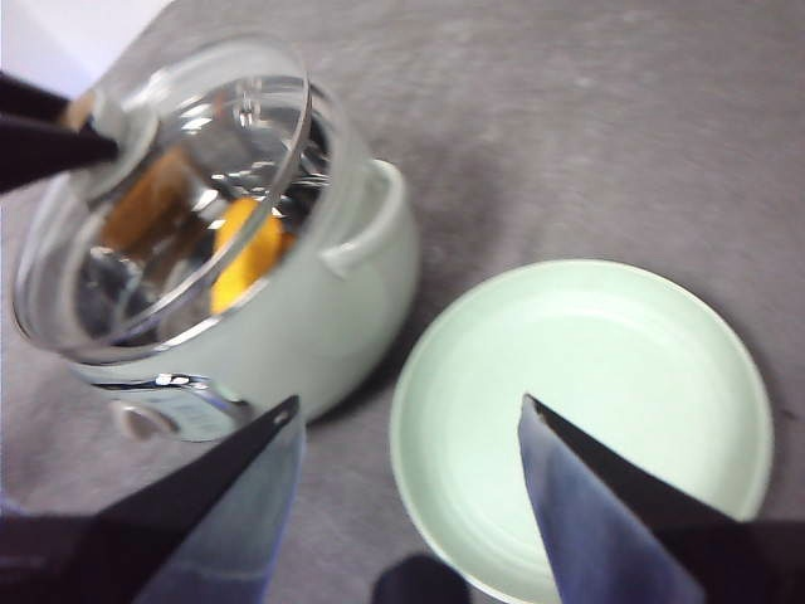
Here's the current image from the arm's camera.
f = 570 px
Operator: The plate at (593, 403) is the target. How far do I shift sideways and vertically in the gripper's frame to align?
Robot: right: 0.104 m / down: 0.101 m
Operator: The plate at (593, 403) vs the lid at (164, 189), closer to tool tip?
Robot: the plate
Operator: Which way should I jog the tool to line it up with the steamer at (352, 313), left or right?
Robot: left
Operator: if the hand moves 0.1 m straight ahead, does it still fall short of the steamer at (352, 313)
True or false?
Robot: true
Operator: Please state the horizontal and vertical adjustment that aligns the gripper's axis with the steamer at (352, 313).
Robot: left: 0.036 m / down: 0.059 m
